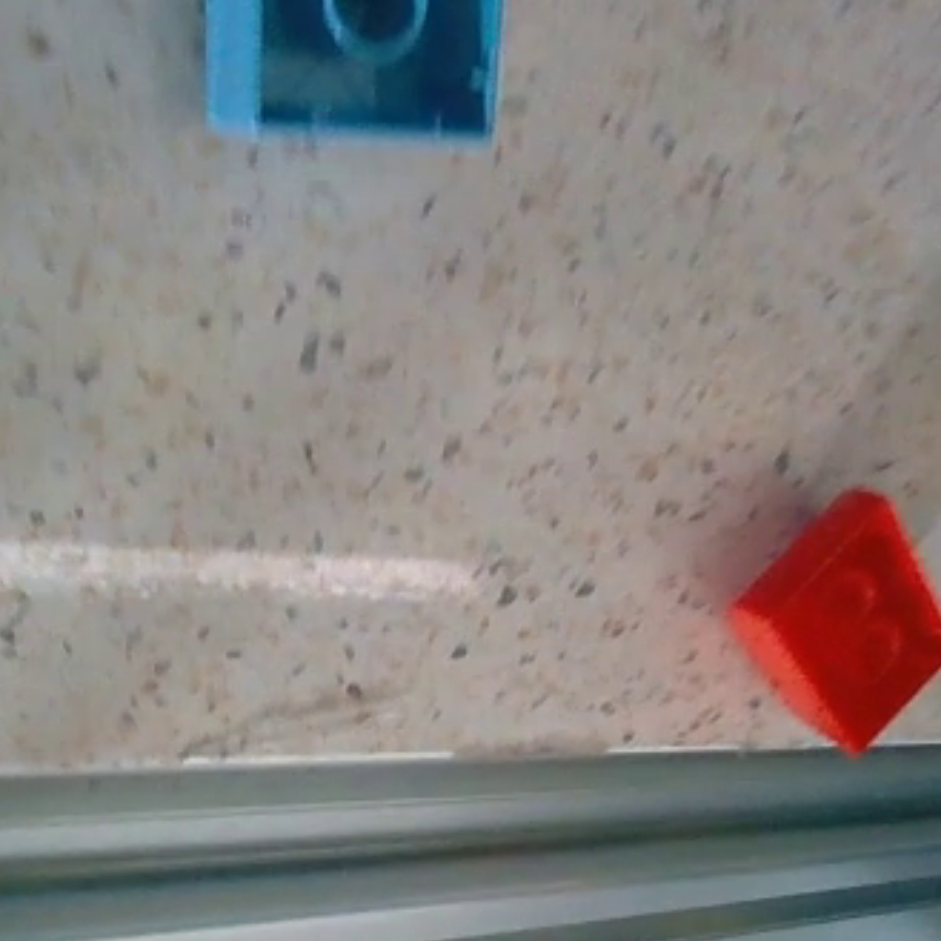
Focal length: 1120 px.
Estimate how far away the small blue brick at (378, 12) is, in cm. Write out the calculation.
Actual size ≈ 3.5 cm
Opposite edges: (207, 12), (499, 12)
Size in pixels = 499 - 207 = 292 px
Depth = focal length × actual size / size in pixels = 1120 × 3.5 / 292 = 13.4 cm
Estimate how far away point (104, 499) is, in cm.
15.8
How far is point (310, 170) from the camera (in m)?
0.154
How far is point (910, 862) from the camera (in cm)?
29.3
